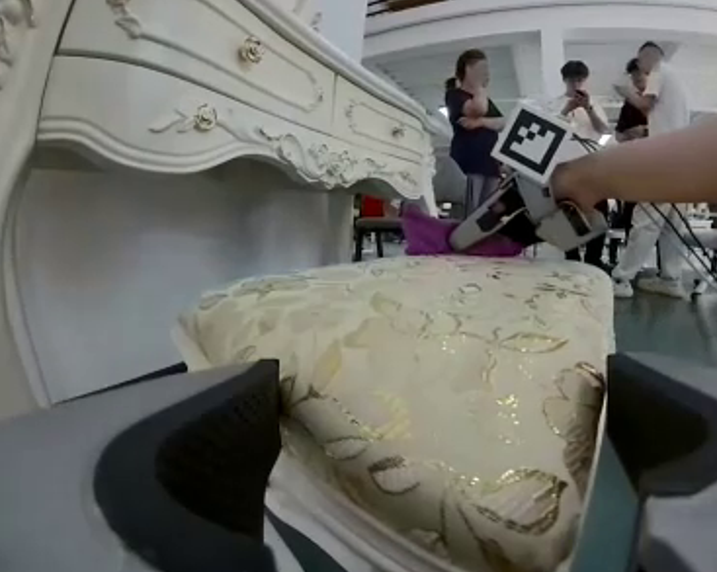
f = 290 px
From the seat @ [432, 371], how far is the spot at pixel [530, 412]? 0.033 meters
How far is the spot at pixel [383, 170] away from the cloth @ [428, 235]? 0.343 meters
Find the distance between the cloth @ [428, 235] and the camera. 0.339 meters
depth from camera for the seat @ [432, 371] 0.096 meters
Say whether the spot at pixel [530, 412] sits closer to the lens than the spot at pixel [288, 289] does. yes
